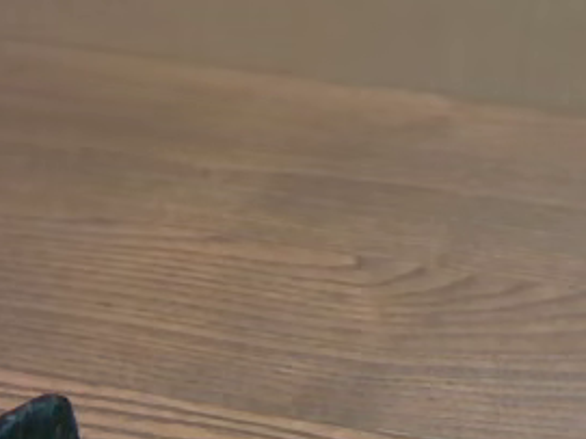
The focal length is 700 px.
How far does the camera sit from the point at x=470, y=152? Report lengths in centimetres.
51.1
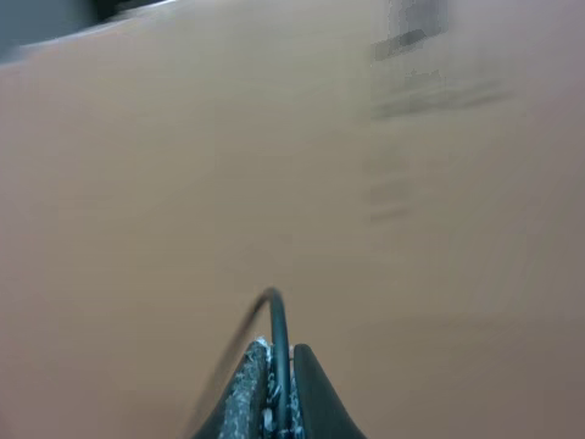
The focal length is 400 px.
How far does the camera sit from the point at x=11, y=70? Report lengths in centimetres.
36.5
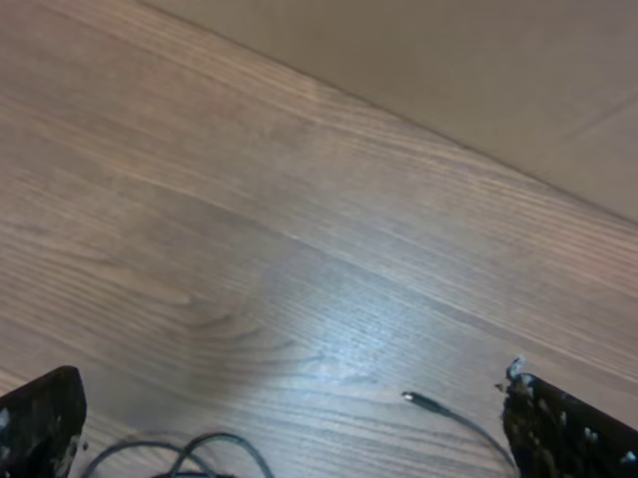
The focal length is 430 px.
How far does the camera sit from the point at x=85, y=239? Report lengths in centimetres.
38.6
